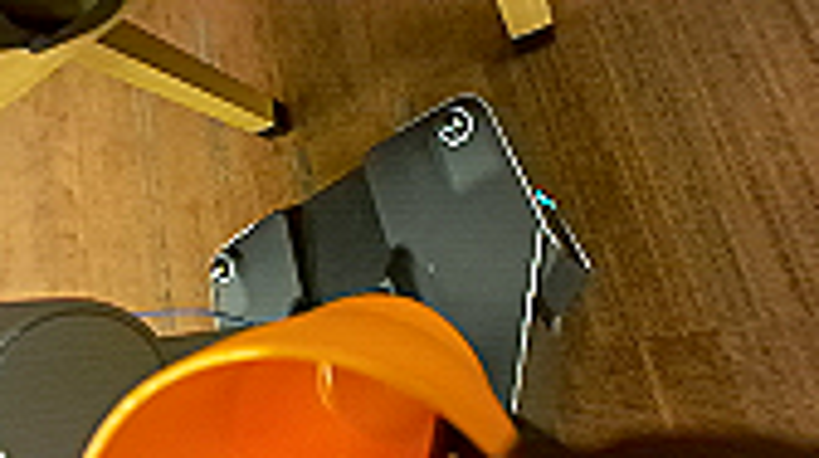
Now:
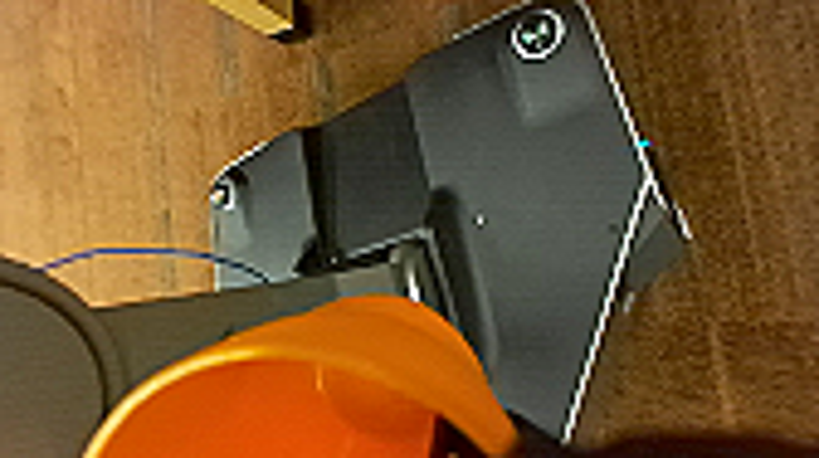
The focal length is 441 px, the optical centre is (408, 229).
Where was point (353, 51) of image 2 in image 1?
[326, 140]
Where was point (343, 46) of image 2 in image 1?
[317, 137]
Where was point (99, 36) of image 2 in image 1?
[104, 142]
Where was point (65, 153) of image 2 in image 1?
[71, 247]
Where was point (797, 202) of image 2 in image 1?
[685, 233]
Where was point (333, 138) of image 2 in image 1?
[313, 214]
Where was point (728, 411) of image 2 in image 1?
[667, 414]
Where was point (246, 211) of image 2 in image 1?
[242, 281]
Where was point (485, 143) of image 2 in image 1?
[426, 209]
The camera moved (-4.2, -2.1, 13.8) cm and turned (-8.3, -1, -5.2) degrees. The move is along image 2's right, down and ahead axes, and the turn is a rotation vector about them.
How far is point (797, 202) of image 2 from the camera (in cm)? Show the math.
In image 1: (685, 233)
Lens distortion: small
Without the rotation = (685, 233) rotated by (8.3, 1, 5.2) degrees = (699, 195)
Shift in x = 699 - 797 = -98 px
Pixels from centre = 699 - 408 = 291 px
Depth = (focal length * move right - pixels from centre * move ahead) / shift = (441 * (-4.2) - 291 * 13.8) / (-98) = (-1852.2 - 4015.8) / (-98) = -5868 / (-98) = 59.9 cm
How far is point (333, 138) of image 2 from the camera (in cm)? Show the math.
In image 1: (313, 214)
Lens distortion: small
Without the rotation = (313, 214) rotated by (8.3, 1, 5.2) degrees = (324, 141)
Shift in x = 324 - 333 = -9 px, too small to triangulate
Estimated depth: about 68.3 cm
